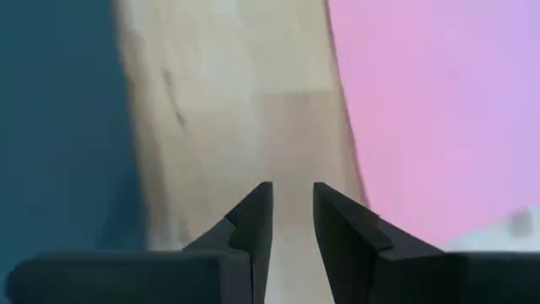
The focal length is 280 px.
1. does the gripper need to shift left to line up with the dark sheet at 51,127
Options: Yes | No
Yes
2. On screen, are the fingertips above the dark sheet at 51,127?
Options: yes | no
no
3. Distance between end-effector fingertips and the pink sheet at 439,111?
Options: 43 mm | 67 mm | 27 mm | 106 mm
106 mm
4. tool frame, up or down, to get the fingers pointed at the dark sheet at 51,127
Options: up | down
up
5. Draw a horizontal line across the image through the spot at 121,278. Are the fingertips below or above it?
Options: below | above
above
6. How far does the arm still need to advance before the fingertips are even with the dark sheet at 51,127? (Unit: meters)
0.009 m
